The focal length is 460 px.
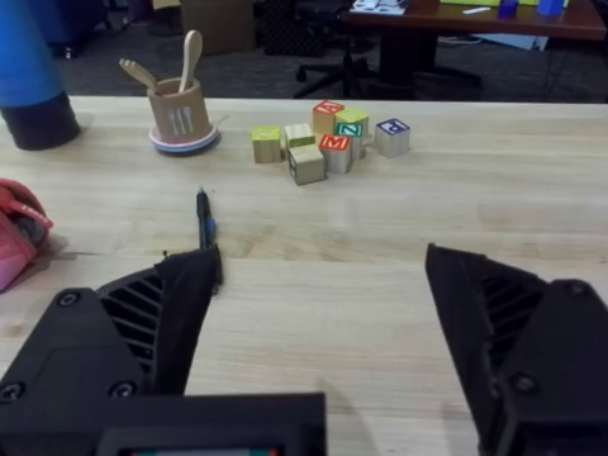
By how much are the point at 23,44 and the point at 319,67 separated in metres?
2.353

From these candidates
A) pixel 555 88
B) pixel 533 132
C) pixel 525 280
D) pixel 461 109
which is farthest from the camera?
pixel 555 88

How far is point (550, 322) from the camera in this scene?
0.121 metres

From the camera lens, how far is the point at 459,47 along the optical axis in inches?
123.12

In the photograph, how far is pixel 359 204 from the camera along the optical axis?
0.461 metres

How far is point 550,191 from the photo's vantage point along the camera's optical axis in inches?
18.37

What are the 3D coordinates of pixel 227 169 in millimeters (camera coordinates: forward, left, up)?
(516, 85, 66)

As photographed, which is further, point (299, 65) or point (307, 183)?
point (299, 65)

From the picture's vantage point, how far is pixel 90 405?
104 millimetres

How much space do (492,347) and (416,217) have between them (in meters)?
0.325

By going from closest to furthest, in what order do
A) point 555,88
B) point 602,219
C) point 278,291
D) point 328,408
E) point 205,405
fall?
point 205,405
point 328,408
point 278,291
point 602,219
point 555,88

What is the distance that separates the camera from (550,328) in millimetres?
119

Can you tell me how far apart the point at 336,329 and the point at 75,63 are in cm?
341.7

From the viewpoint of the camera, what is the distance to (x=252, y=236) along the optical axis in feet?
1.411

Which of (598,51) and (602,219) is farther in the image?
(598,51)

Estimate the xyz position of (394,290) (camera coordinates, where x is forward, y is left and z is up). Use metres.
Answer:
(0.374, -0.073, -0.051)

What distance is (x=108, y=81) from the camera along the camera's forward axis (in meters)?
2.903

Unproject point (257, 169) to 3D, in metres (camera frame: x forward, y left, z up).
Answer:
(0.514, 0.051, 0.066)

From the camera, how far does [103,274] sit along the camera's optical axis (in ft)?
1.315

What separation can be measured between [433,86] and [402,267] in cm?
249.5

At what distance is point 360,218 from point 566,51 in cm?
334.5

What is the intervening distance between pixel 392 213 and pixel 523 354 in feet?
1.118

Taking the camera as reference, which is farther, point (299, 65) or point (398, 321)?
point (299, 65)
